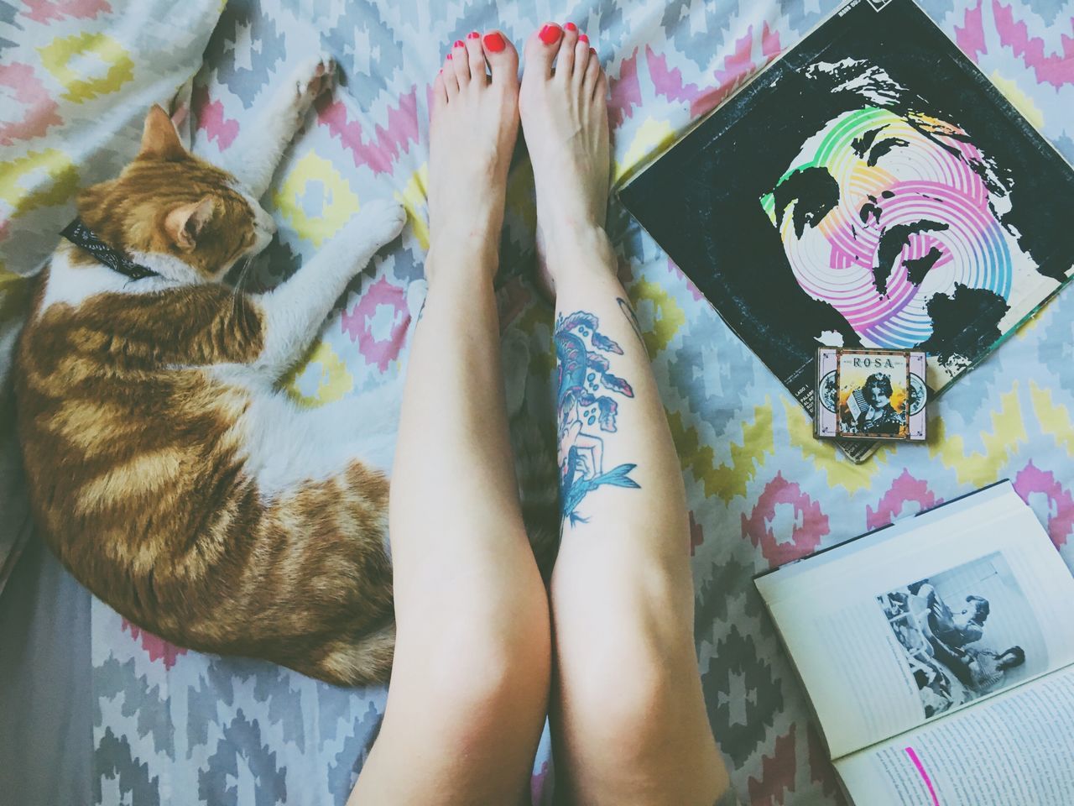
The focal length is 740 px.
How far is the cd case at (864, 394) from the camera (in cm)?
81.4
